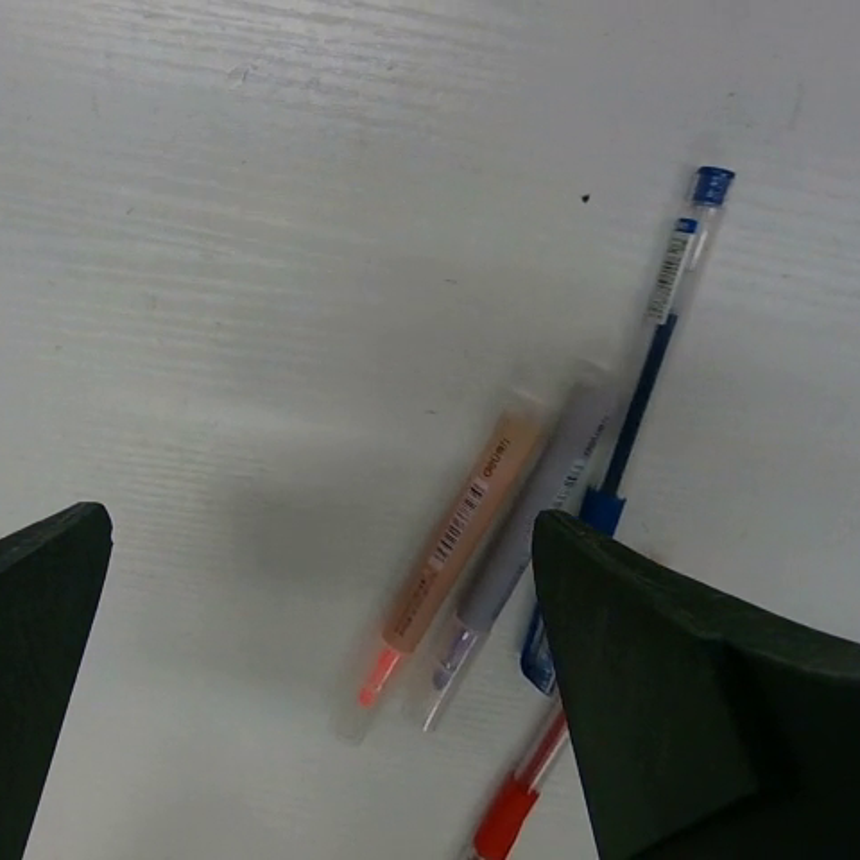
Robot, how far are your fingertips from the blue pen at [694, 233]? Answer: 11.3 centimetres.
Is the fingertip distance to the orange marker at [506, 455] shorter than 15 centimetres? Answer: Yes.
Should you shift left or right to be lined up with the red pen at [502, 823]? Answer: Right.
